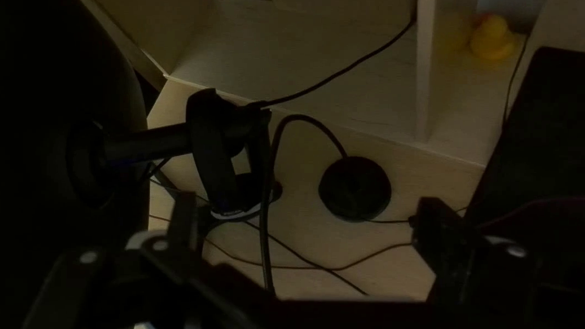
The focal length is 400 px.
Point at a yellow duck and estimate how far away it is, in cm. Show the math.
Pixel: (492, 39)
Opposite edges: (477, 28), (511, 51)
Size in the image = √((511 − 477)² + (51 − 28)²) = 41 px
Actual size ≈ 7.1 cm
Depth = focal length × actual size ÷ size in the image = 400 × 7.1 ÷ 41 = 69.3 cm
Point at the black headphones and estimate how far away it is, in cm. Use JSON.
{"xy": [215, 166], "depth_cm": 53.0}
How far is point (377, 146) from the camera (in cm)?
75.0
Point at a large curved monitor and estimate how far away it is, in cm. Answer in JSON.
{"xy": [19, 100], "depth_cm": 46.6}
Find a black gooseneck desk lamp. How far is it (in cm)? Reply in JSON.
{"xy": [355, 189], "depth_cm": 71.6}
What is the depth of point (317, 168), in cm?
77.7
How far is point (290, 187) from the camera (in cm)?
78.3
